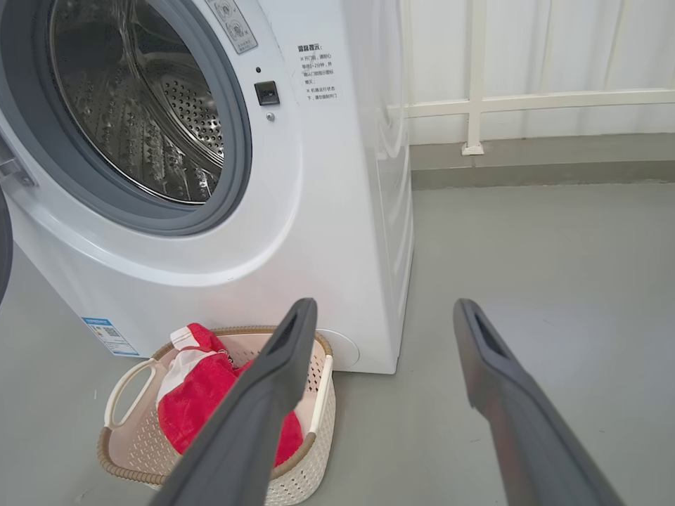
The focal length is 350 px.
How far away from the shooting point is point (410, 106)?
3.775 feet

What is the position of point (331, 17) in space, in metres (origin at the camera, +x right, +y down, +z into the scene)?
(-0.005, -0.203, 0.295)

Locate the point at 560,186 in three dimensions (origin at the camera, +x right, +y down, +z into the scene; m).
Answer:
(0.713, -0.214, 1.033)

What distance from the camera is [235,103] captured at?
37.6 centimetres

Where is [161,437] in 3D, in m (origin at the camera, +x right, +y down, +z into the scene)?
(-0.252, 0.266, 0.515)

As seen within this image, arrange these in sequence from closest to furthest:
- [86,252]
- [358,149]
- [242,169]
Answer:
[358,149] < [242,169] < [86,252]

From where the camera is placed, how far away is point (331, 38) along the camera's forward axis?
304mm

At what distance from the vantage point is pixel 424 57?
3.596ft

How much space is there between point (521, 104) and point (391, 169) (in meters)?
0.837

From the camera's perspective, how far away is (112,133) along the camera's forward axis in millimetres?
659

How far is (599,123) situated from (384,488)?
135.4 centimetres

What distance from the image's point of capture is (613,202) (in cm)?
90.1

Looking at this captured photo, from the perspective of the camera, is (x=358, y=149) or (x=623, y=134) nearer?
(x=358, y=149)

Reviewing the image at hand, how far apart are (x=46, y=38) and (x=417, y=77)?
97.9 cm

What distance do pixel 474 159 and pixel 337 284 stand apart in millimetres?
875

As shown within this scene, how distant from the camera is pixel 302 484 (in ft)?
1.337

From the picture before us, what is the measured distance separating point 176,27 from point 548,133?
1287 millimetres

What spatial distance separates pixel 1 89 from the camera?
0.442m

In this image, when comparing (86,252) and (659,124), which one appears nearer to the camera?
(86,252)

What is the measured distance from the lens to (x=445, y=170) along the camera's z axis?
1105 millimetres

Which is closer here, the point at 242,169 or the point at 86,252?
the point at 242,169

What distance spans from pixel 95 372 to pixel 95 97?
544 mm

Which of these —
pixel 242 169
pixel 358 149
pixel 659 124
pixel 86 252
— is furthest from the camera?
pixel 659 124
